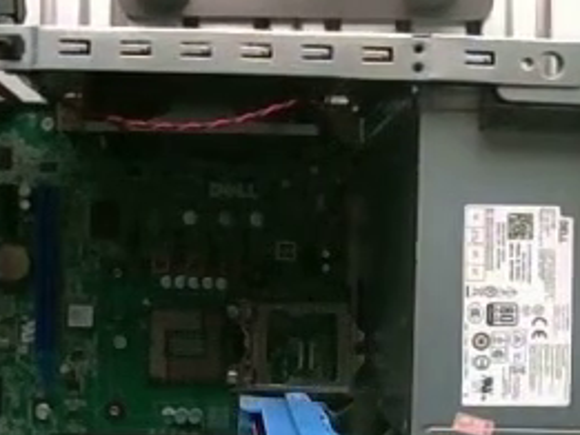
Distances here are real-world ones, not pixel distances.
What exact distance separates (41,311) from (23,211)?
0.055 meters

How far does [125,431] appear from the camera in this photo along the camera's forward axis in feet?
1.528

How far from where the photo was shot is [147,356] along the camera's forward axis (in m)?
0.469

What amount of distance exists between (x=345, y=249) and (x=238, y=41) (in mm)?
179

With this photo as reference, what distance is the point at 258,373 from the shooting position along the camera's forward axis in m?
0.467

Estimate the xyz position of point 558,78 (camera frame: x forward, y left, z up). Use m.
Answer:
(0.331, -0.098, 0.050)

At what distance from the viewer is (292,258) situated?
46.7 centimetres

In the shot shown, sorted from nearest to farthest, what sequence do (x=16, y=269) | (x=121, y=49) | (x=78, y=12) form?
(x=121, y=49) < (x=16, y=269) < (x=78, y=12)

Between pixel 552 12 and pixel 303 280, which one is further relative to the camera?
pixel 552 12

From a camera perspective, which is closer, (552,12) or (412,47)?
(412,47)

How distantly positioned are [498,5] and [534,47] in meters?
0.189

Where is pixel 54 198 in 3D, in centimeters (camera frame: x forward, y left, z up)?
(46.5, 12.5, 1.0)

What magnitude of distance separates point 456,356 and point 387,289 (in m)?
0.066

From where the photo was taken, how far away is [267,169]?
477 mm

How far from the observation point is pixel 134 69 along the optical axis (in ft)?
1.052

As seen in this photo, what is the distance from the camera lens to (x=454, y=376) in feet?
1.106

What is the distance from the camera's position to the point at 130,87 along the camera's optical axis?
332mm

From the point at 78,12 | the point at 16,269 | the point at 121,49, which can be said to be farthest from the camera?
the point at 78,12

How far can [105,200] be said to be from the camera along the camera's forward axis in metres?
0.472

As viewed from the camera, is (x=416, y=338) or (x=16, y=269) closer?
(x=416, y=338)

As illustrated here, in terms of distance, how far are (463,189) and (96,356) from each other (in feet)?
0.750

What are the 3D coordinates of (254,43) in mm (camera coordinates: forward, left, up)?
(324, 13, 63)

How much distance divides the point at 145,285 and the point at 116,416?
0.239 feet
